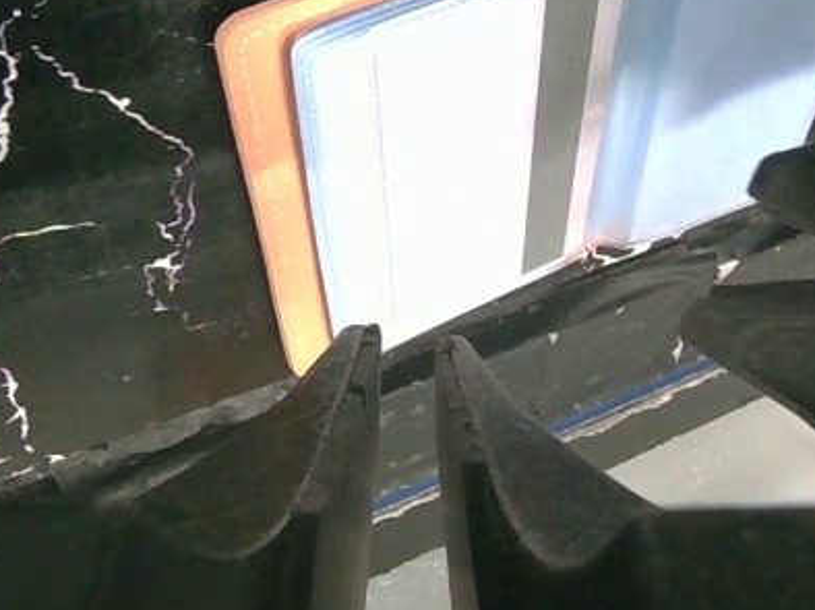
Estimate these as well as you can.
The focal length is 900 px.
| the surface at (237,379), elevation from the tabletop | 0.0 in. |
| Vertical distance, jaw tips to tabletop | 2.0 in. |
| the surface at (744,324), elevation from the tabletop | 2.7 in. |
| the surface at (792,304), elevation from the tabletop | 2.8 in. |
